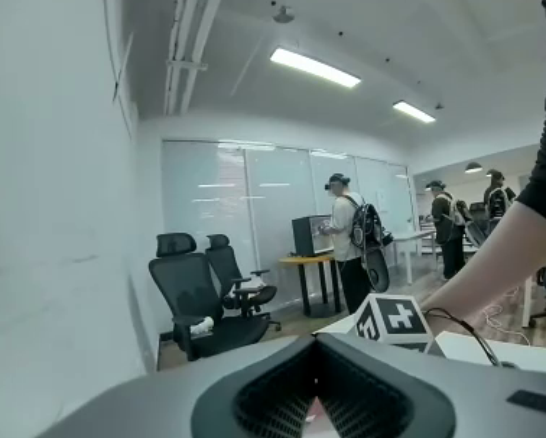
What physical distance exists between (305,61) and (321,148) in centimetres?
167.7

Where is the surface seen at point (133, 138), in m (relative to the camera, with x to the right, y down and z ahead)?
(-1.467, -0.839, 2.081)

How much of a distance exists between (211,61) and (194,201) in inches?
74.41

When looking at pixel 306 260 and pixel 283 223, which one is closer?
pixel 306 260

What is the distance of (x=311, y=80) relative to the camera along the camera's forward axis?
3.169m

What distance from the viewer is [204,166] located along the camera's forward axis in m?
2.719

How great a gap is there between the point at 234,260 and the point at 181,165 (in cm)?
132.3

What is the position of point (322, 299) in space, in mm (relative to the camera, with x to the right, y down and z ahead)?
(697, 1170, 2942)

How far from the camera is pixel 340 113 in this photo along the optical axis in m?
3.875

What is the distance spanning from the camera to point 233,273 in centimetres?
247.4

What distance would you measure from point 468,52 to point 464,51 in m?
0.110

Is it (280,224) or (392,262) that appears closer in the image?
(280,224)

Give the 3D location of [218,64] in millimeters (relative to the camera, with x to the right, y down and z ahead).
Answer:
(-795, -2101, 2662)

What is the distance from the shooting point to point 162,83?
8.208ft

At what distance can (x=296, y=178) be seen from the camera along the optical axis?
330.2 cm

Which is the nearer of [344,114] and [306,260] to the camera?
[306,260]

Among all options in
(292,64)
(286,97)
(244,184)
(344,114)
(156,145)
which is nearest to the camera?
(292,64)

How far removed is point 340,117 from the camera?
12.660 feet

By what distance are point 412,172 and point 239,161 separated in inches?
168.47

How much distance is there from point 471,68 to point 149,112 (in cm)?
519.2

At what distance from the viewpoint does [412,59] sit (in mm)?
2716

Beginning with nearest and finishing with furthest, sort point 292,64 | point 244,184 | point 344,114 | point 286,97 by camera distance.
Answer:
point 292,64
point 244,184
point 286,97
point 344,114

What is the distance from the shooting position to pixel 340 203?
2084 mm
